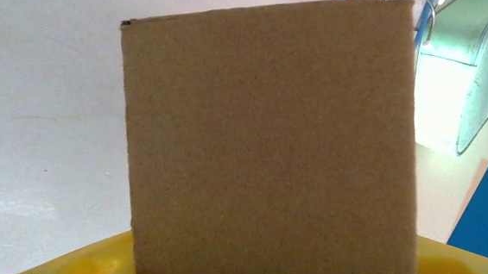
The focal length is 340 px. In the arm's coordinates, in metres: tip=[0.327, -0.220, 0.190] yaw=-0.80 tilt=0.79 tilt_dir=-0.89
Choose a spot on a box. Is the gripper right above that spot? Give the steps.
Box: at (270, 166)
Spot straight below the gripper: (63, 77)
Gap right in the image: about -0.013 m (measured in the arm's xy plane; from this camera angle, the point appears right of the landing spot)
Gap up in the image: about 0.041 m (measured in the arm's xy plane; from this camera angle, the point appears below the landing spot)
Image right, in the arm's axes = (cos(yaw), sin(yaw)) = (cos(-0.80), sin(-0.80)) = (0.697, -0.717)
Image up, in the arm's axes = (-sin(yaw), cos(yaw)) = (0.717, 0.697)
Move = gap right * image right + gap up * image up = -0.013 * (0.697, -0.717) + 0.041 * (0.717, 0.697) = (0.020, 0.038) m
Target = tip + move = (0.327, -0.220) + (0.020, 0.038) = (0.347, -0.182) m
Length of the move = sqrt(0.020^2 + 0.038^2) = 0.043 m
Lined up (within 0.02 m)? 0.043 >= 0.02, so no
